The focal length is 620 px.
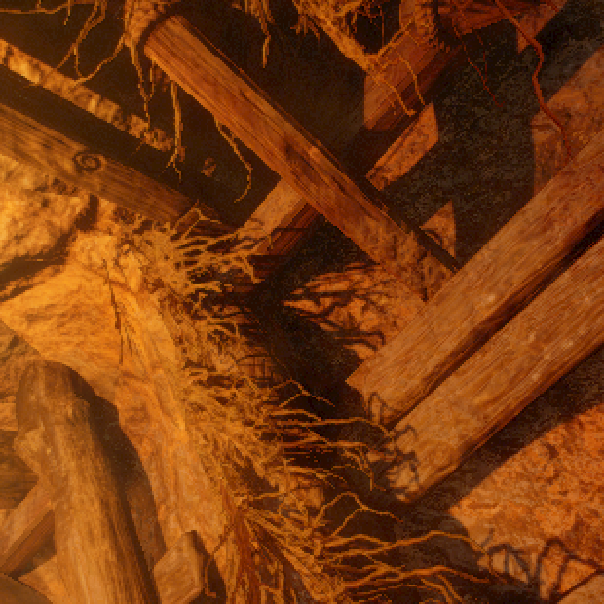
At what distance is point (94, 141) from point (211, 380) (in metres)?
0.90

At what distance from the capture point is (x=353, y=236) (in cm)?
219

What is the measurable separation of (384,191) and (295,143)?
81 cm

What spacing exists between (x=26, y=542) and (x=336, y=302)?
1.95m

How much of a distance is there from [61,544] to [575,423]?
2.11 meters

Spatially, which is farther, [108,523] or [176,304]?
[108,523]

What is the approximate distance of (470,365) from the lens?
1.96 m

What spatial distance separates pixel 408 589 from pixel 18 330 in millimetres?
2254

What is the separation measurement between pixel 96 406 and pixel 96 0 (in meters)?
2.04

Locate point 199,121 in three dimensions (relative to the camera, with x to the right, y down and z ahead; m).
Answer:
(-0.37, -0.65, 2.36)

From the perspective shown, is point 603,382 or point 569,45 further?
point 569,45

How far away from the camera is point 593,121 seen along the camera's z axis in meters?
2.37

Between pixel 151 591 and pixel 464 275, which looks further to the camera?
pixel 151 591

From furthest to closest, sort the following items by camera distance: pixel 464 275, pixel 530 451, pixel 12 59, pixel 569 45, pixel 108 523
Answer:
1. pixel 108 523
2. pixel 569 45
3. pixel 12 59
4. pixel 464 275
5. pixel 530 451

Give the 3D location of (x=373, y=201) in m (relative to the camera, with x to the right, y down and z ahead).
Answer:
(0.25, -0.34, 2.14)

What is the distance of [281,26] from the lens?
2.52m

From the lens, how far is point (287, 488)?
190cm

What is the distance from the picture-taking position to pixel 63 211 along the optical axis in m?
2.73

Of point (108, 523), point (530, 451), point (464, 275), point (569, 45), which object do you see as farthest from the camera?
point (108, 523)

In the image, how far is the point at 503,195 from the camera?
2.53 meters

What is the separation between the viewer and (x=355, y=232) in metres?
2.18

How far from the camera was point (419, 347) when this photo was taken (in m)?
2.11

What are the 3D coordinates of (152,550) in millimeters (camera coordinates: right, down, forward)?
(-695, 1178, 2926)
